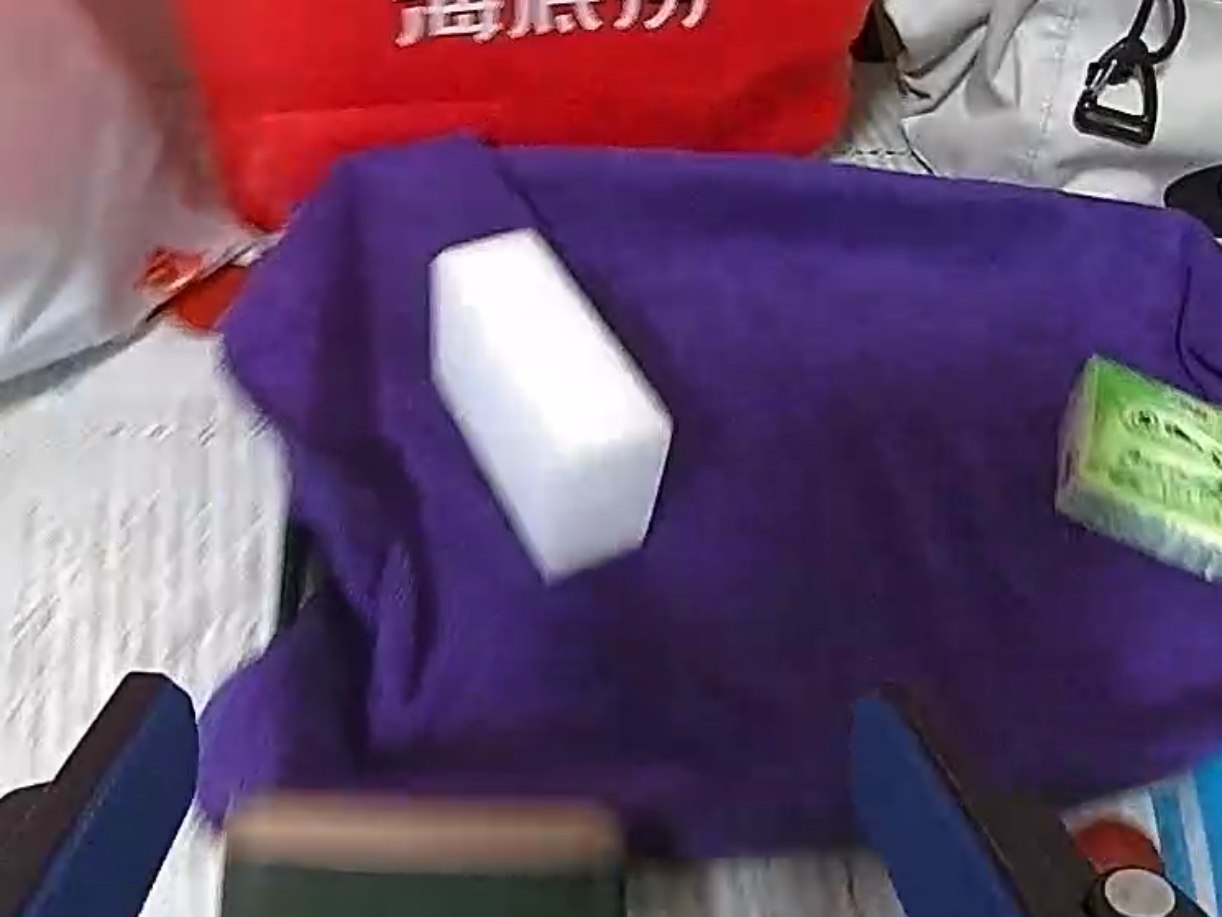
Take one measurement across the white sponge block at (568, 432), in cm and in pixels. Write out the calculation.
True size ≈ 9.4 cm
Edge pixels: (462, 244), (635, 550)
Apparent size = √((635 − 462)² + (550 − 244)²) = 352 px
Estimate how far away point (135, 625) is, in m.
0.264
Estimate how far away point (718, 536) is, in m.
0.283
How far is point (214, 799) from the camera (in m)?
0.207
